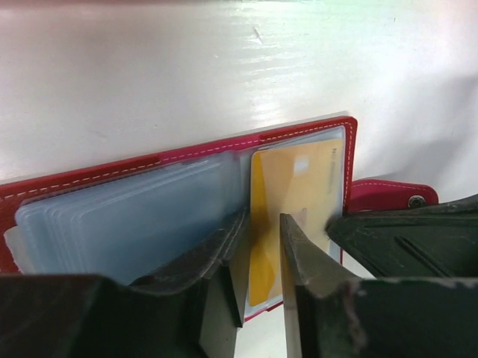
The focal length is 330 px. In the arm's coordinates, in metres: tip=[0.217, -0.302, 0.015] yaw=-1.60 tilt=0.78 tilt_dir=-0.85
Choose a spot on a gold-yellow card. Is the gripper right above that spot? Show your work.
Gold-yellow card: pixel (296, 171)
Where the gripper would land: (259, 215)
Error right in the picture ≈ 0.021 m
Error up in the picture ≈ 0.018 m
Picture right, in the arm's axes = (cos(yaw), sin(yaw)) = (cos(-1.60), sin(-1.60)) = (-0.029, -1.000)
Picture up, in the arm's axes = (-sin(yaw), cos(yaw)) = (1.000, -0.029)
Move = error right · picture right + error up · picture up = 0.021 · (-0.029, -1.000) + 0.018 · (1.000, -0.029) = (0.017, -0.022) m
Target = tip + move = (0.217, -0.302) + (0.017, -0.022) = (0.234, -0.324) m
Distance to move = √(0.017² + (-0.022)²) = 0.028 m
Lined up (within 0.02 m)? 0.028 ≥ 0.02, so no
